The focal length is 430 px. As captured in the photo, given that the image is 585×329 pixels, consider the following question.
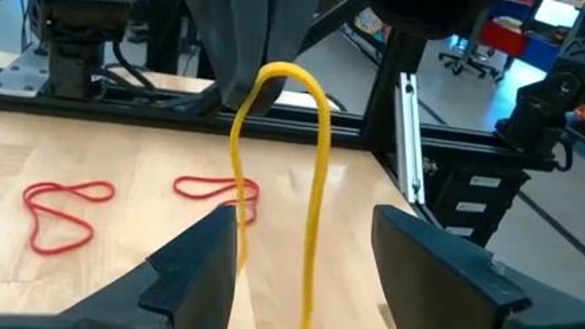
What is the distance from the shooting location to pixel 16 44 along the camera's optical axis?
8.895 feet

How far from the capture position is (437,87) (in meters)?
3.75

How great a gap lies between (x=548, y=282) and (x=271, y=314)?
6.233 ft

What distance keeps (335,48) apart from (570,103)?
12.777 ft

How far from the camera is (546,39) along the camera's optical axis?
12.141 feet

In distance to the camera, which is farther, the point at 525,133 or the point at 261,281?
the point at 525,133

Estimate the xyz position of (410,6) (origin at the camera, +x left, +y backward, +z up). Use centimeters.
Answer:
(-4.8, -17.8, 6.4)

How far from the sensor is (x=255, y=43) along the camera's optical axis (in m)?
0.10

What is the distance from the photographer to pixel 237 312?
28.5 centimetres

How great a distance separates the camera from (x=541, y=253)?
201.8 centimetres

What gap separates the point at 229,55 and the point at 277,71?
0.01 meters

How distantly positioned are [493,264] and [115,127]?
17.63 inches

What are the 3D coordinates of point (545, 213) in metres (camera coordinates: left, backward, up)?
(-1.336, -2.373, -0.259)

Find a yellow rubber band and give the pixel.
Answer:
(315, 207)

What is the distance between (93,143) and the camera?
42.1 cm

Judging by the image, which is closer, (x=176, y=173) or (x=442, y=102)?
(x=176, y=173)

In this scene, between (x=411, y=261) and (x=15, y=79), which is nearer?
(x=411, y=261)

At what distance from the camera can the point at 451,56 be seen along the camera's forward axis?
467.0 cm
